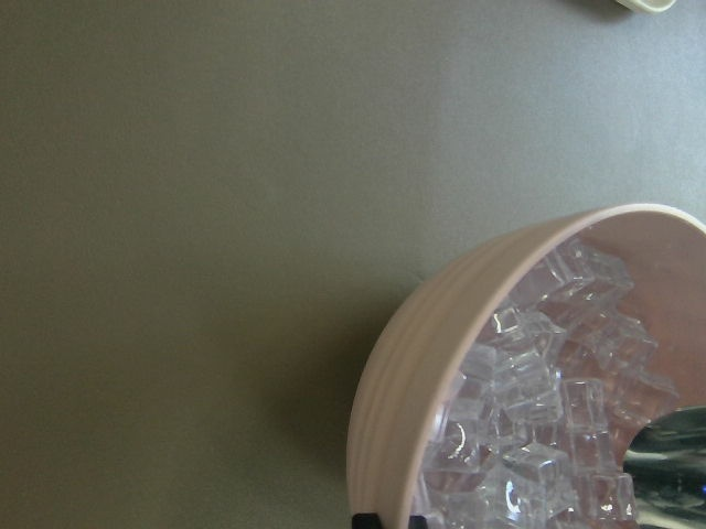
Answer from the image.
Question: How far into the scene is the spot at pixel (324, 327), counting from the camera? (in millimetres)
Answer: 235 mm.

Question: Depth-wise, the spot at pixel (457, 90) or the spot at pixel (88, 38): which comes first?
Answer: The spot at pixel (88, 38).

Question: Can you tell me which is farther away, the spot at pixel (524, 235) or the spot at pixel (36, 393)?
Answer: The spot at pixel (36, 393).

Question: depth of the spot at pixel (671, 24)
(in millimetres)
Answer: 337 mm.

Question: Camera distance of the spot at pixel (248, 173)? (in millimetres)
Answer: 213 mm.

